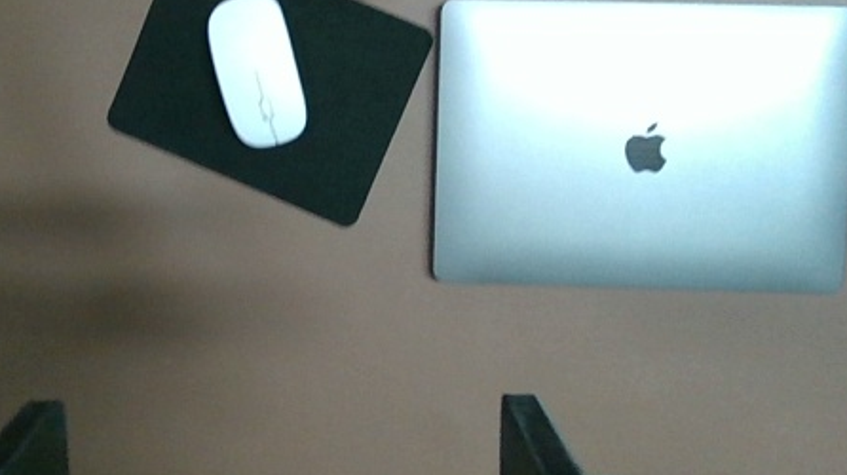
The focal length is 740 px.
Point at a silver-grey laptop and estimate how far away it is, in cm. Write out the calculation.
Pixel: (629, 145)
Endpoints: (642, 285), (649, 4)
Apparent span = √((649 − 642)² + (285 − 4)²) = 281 px
Actual span ≈ 20.7 cm
Distance = focal length × actual span ÷ apparent span = 740 × 20.7 ÷ 281 = 54.5 cm
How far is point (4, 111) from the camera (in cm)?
56.6
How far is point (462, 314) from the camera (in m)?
0.560
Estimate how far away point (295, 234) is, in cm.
56.2
